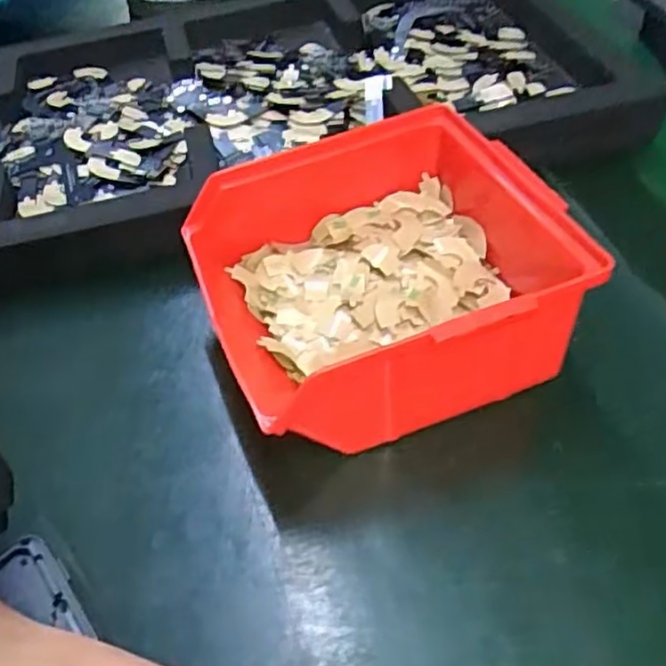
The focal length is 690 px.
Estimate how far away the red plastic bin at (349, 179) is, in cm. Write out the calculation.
Edge pixels: (235, 381), (602, 246)
True size ≈ 15.9 cm
Apparent size = √((602 − 235)² + (381 − 246)²) = 391 px
Depth = focal length × true size / apparent size = 690 × 15.9 / 391 = 28.1 cm
